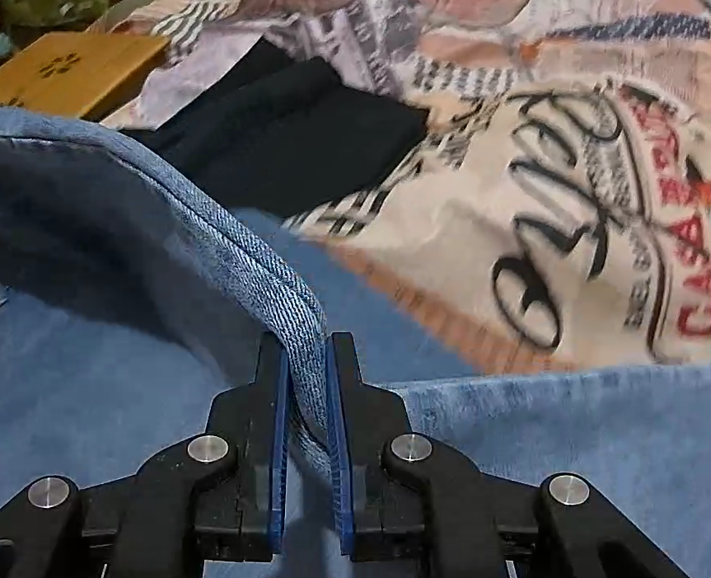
Input: Does the bed located at (603, 142) lie farther from the camera than the dark garment located at (298, 142)? Return a boolean.
Output: false
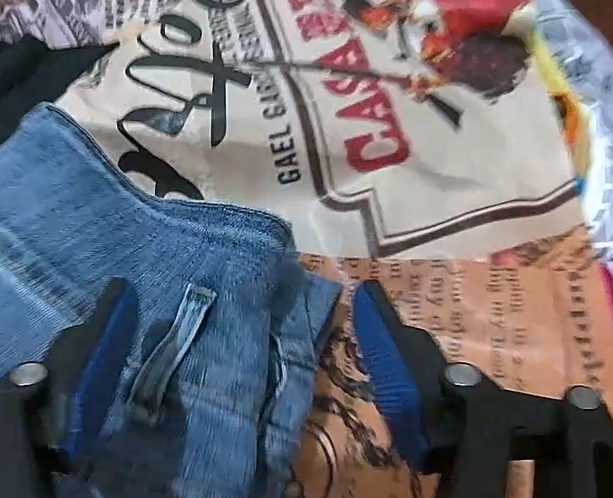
Input: Does point (6, 407) lie farther from the camera than point (478, 263)? Return a boolean.
Output: false
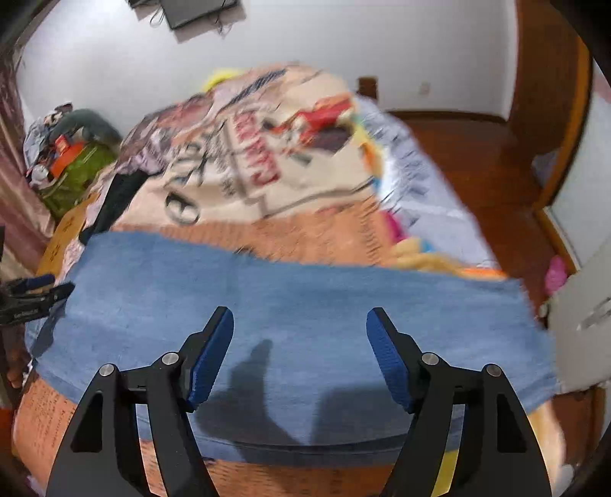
Input: Does point (330, 333) lie farther from the camera than point (230, 171)? Return a boolean.
Output: false
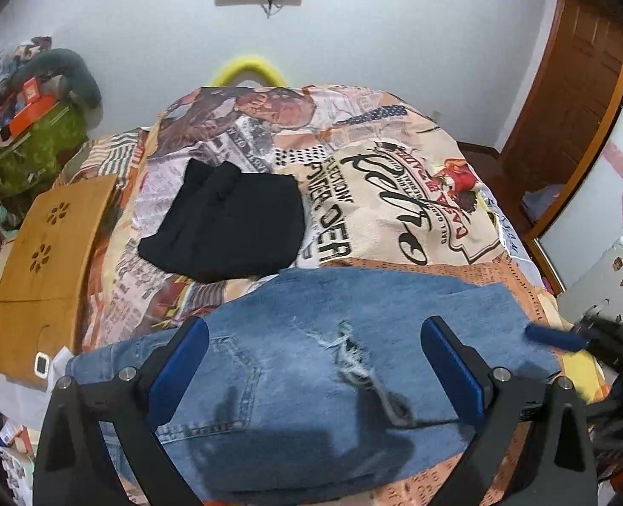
Input: Does point (173, 295) lie farther from the camera than point (381, 124)? Return a boolean.
Output: false
